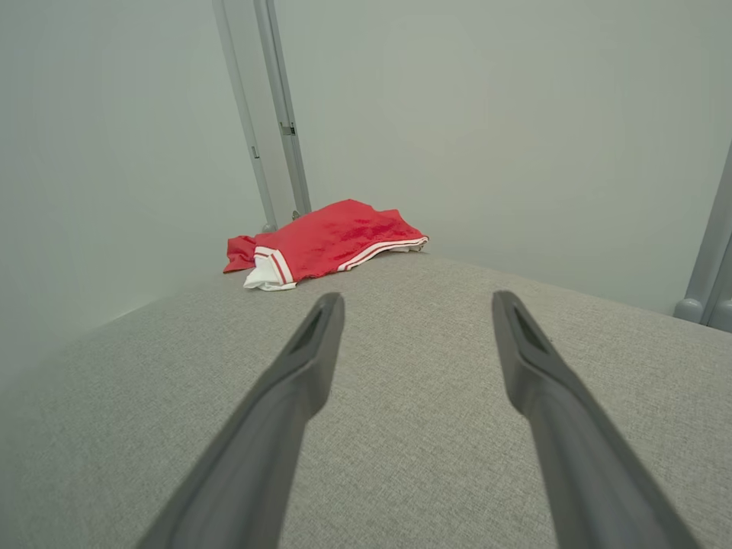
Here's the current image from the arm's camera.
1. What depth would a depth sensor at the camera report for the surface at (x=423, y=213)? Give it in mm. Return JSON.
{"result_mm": 858}
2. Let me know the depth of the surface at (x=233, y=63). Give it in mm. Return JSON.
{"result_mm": 909}
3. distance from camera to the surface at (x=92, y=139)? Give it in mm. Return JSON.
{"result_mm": 759}
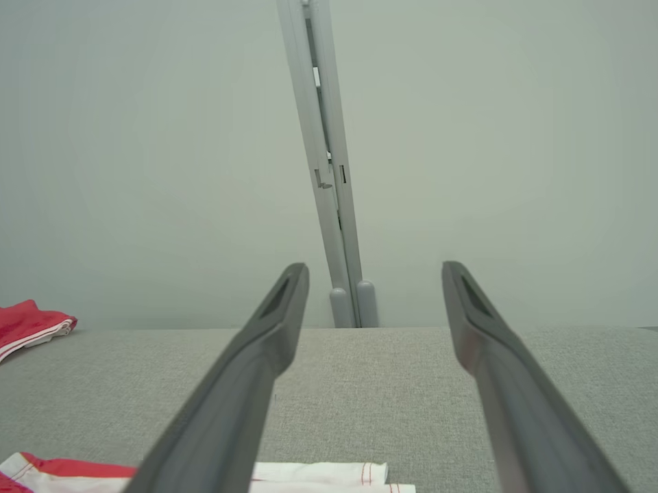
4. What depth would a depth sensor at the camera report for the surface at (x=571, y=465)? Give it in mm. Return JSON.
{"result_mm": 49}
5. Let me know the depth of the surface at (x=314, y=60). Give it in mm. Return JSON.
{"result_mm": 548}
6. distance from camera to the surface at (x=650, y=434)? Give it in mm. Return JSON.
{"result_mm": 240}
